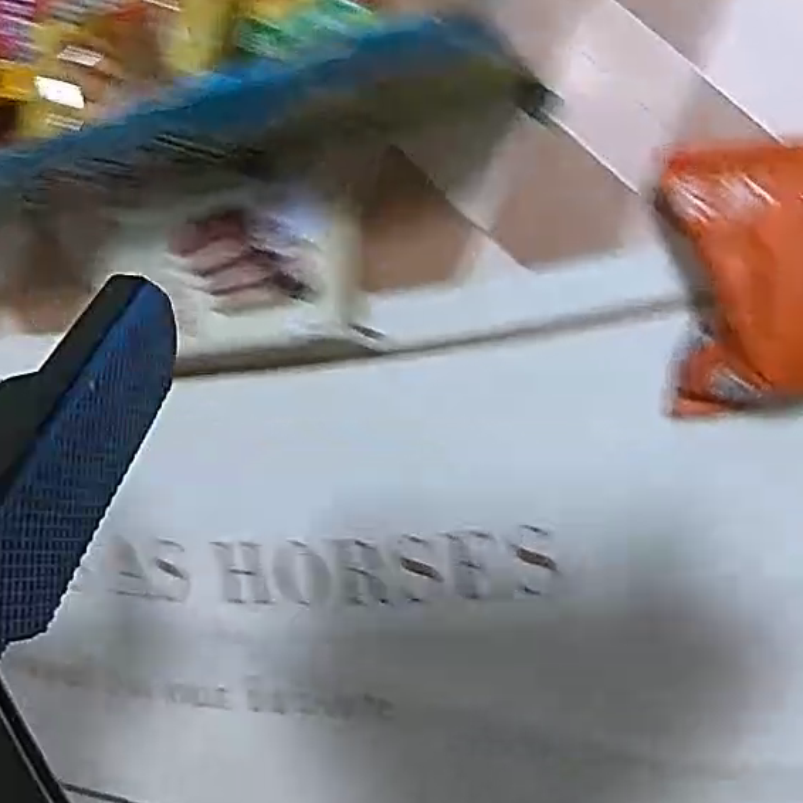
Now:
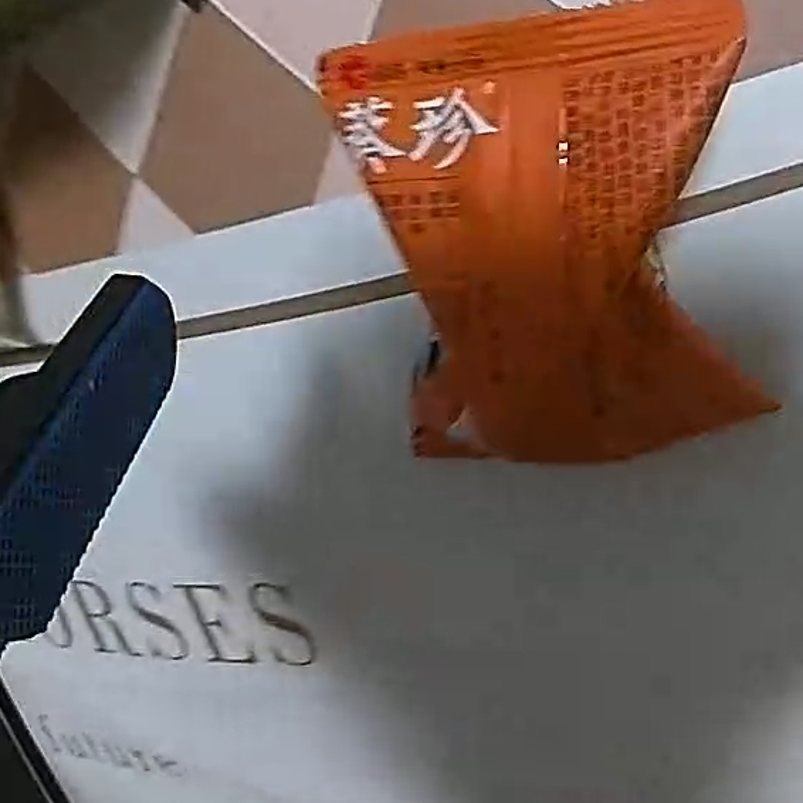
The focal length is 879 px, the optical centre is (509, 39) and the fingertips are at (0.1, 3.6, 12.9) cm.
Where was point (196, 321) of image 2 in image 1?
[514, 329]
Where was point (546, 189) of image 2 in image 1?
[800, 241]
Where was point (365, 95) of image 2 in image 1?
[689, 177]
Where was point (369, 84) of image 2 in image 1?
[692, 170]
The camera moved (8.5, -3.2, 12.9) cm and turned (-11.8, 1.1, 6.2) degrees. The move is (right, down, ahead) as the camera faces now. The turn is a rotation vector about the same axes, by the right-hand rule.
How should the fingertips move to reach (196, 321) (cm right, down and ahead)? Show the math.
Same point in image 1: (514, 329)
Lens distortion: too large to triangulate
Depth by eye ≈ 21.2 cm
Right of the camera ≈ -8.2 cm
Down from the camera ≈ 7.4 cm
Offset = (right, down, depth) - fingertips = (-8.2, 7.4, 21.2) - (0.1, 3.6, 12.9) = (-8.3, 3.8, 8.3) cm
If I closed now, would that point be between the fingertips? no
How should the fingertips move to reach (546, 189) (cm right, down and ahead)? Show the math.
Same point in image 1: (800, 241)
Lens distortion: too large to triangulate
Depth by eye ≈ 15.5 cm
Right of the camera = (x - centre x) × depth / focal length = (546 - 509) × 15.5 / 879 = 0.7 cm
Down from the camera = (y - centre y) × depth / focal length = (189 - 39) × 15.5 / 879 = 2.6 cm
Offset = (right, down, depth) - fingertips = (0.7, 2.6, 15.5) - (0.1, 3.6, 12.9) = (0.6, -1.0, 2.6) cm
If I closed now, would that point be between the fingertips? no
